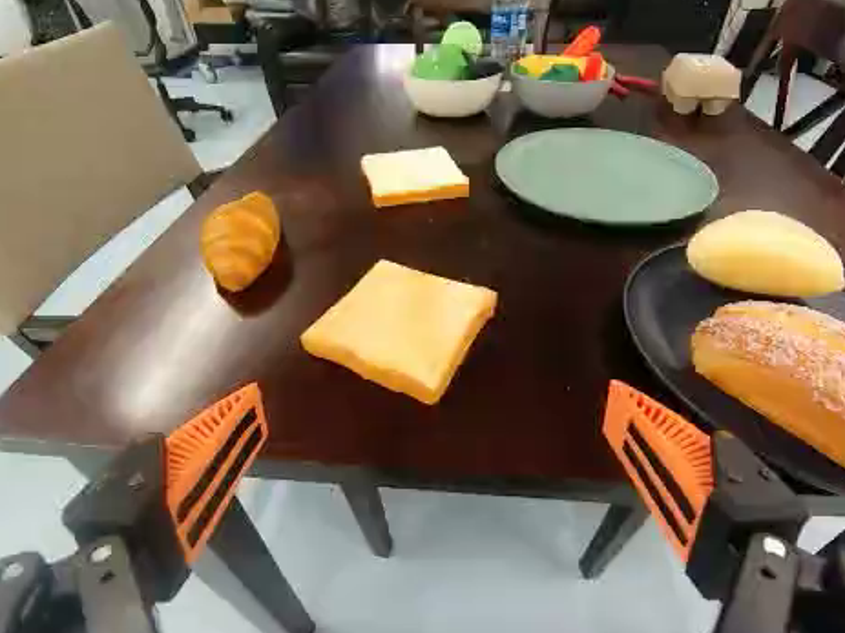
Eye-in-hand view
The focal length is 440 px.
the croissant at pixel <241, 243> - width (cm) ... 8.6
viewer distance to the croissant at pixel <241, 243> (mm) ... 378
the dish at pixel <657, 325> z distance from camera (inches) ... 13.3
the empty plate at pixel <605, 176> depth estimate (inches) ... 21.2
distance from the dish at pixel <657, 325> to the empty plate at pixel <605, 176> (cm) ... 27.0
